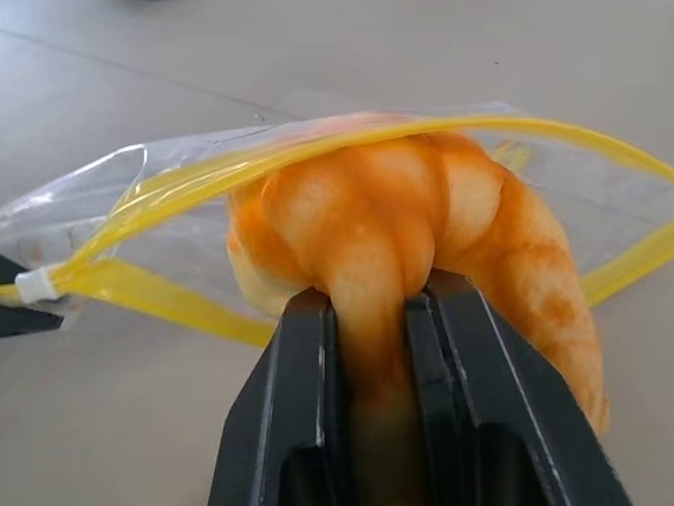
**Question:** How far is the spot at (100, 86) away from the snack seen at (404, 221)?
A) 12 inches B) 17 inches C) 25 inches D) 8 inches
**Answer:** A

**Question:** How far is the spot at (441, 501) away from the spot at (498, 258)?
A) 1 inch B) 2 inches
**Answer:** B

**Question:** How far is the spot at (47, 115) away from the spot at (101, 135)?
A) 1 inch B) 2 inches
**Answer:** B

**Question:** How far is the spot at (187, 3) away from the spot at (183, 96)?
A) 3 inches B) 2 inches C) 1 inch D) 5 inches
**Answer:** D

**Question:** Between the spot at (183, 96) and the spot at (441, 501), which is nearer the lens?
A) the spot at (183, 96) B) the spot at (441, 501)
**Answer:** B

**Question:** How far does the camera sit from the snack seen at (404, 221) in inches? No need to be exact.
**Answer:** 3 inches

